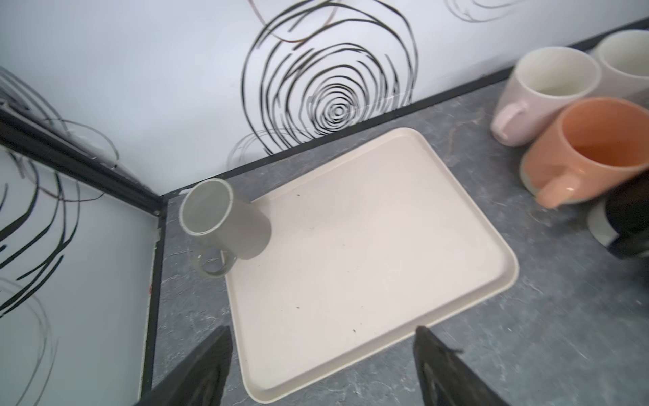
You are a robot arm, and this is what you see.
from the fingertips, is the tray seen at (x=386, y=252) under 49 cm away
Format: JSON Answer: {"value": true}
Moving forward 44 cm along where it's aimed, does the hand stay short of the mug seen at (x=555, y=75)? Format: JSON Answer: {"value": false}
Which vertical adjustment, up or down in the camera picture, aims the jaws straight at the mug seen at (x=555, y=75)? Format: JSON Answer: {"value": "up"}
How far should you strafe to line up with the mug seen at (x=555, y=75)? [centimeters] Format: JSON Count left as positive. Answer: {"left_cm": -30.5}
